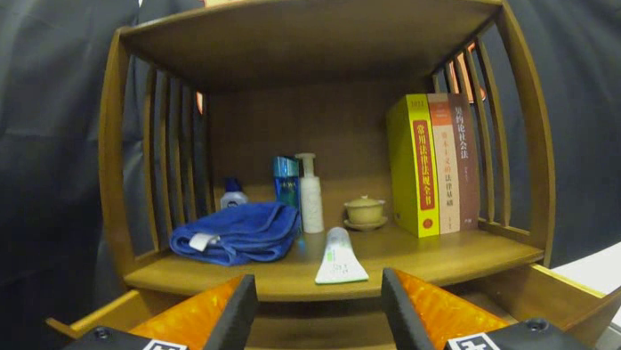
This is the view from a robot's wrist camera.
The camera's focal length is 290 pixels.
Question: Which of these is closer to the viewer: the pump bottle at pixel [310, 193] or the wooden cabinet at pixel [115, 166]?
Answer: The wooden cabinet.

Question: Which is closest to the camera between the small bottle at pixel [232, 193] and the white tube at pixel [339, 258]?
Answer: The white tube.

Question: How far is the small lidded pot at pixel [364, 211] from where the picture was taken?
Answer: Approximately 55.7 centimeters.

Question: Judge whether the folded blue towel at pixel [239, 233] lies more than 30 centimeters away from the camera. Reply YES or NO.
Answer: YES.

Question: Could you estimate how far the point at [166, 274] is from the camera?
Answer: Approximately 34.8 centimeters.

